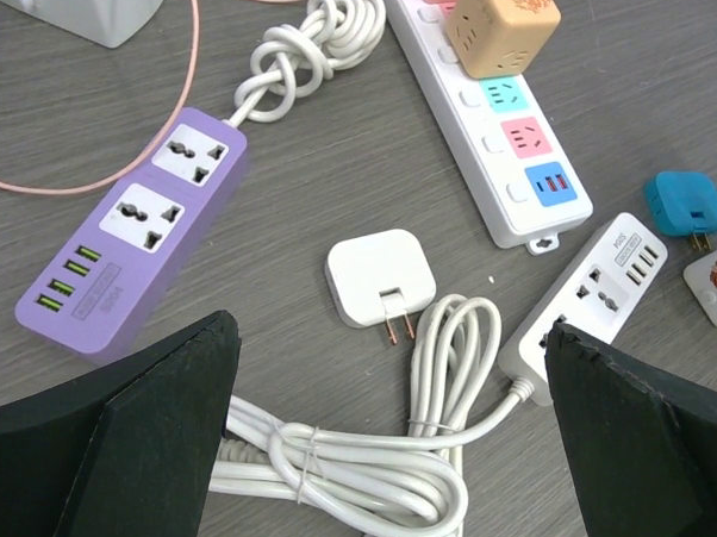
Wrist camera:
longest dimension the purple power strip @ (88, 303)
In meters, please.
0.157 meters
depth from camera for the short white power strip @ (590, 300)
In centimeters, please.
35.1 centimeters
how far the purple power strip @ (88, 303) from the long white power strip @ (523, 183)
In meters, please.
0.283 meters
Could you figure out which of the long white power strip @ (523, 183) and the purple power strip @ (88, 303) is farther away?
the long white power strip
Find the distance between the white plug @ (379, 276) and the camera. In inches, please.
13.0 inches
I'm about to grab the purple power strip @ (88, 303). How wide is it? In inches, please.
2.1 inches
